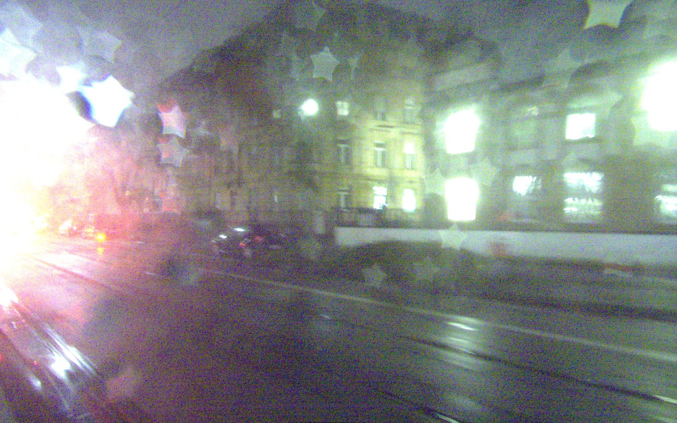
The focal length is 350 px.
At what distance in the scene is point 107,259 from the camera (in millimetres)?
13569

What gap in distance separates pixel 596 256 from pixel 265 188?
24007 mm

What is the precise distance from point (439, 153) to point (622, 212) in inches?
339

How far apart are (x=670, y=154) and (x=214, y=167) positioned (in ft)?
111

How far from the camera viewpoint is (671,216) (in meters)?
13.8

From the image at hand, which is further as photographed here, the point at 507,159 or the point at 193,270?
the point at 507,159

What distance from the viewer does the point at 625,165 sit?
14.5 m

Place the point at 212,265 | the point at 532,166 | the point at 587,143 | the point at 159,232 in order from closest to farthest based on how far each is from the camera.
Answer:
the point at 212,265
the point at 587,143
the point at 532,166
the point at 159,232

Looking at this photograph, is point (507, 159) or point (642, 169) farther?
point (507, 159)

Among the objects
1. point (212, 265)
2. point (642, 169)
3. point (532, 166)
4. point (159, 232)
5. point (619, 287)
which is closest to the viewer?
point (619, 287)

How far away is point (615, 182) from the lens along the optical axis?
14770mm

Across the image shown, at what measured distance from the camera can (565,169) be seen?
15982 millimetres

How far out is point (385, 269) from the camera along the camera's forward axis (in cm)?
950

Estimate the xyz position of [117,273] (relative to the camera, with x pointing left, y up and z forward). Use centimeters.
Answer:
(613, -173, 1002)

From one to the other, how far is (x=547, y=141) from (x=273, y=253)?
13.5 metres

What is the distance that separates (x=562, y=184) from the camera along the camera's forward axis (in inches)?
632

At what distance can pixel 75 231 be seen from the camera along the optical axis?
105ft

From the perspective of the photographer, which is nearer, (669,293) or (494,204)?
(669,293)

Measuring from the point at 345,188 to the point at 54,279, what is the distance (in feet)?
70.5

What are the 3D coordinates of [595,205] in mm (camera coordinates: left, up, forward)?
(-11581, 214, 15514)

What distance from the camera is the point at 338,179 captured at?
28.1 metres

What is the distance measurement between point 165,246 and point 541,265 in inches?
751

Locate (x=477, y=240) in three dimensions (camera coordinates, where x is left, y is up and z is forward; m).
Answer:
(-5.10, -1.03, 12.40)
